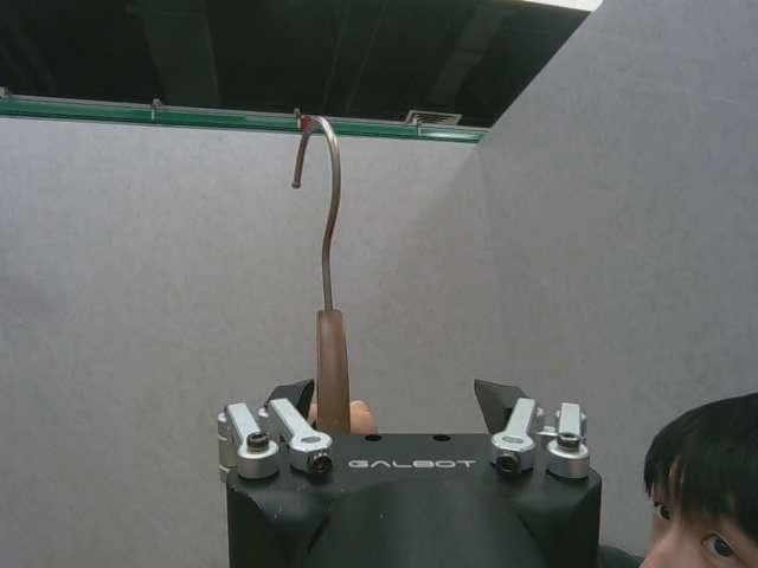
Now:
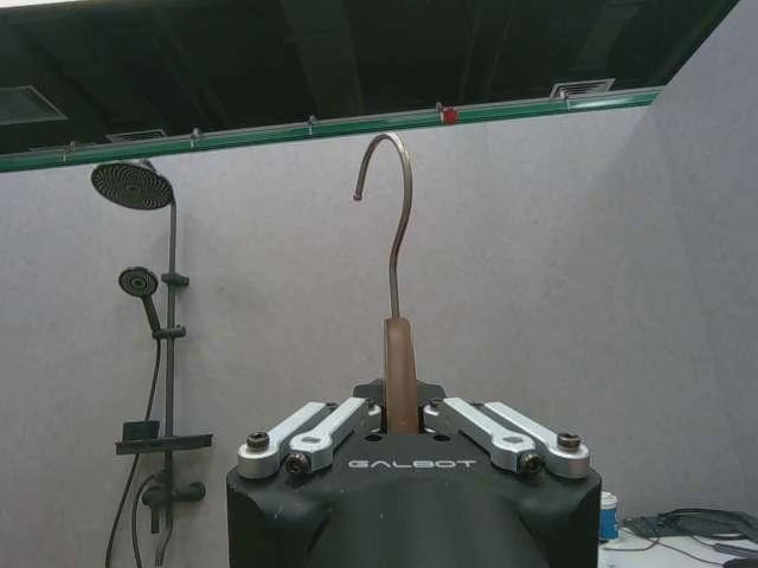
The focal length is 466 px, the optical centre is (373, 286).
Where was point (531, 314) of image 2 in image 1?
[355, 333]
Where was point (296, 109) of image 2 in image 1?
[138, 89]
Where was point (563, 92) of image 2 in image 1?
[416, 119]
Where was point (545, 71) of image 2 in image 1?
[402, 97]
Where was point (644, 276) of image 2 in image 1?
[462, 302]
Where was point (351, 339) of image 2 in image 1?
[158, 353]
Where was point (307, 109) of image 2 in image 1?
[150, 91]
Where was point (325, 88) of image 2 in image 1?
[174, 72]
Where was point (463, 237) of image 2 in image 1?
[294, 250]
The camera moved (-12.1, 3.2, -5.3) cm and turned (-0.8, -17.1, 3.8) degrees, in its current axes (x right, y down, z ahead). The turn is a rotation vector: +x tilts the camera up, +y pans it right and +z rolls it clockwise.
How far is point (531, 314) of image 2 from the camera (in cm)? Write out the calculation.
Match in image 1: (355, 333)
Lens distortion: small
With the camera's turn undone = (355, 333) rotated by (0.8, 17.1, -3.8) degrees = (500, 324)
Parallax in x = 500 - 531 = -31 px
Pixels from centre = 500 - 373 = 127 px
Depth = (focal length * move right - pixels from centre * move ahead) / parallax = (466 * (-12.1) - 127 * (-5.3)) / (-31) = (-5638.6 - (-673.1)) / (-31) = -4965.5 / (-31) = 160.2 cm
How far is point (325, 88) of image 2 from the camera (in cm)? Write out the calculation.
Match in image 1: (174, 72)
Lens distortion: small
With the camera's turn undone = (174, 72) rotated by (0.8, 17.1, -3.8) degrees = (310, 90)
Parallax in x = 310 - 325 = -15 px
Pixels from centre = 310 - 373 = -63 px
Depth = (focal length * move right - pixels from centre * move ahead) / parallax = (466 * (-12.1) - (-63) * (-5.3)) / (-15) = (-5638.6 - 333.9) / (-15) = -5972.5 / (-15) = 398.2 cm
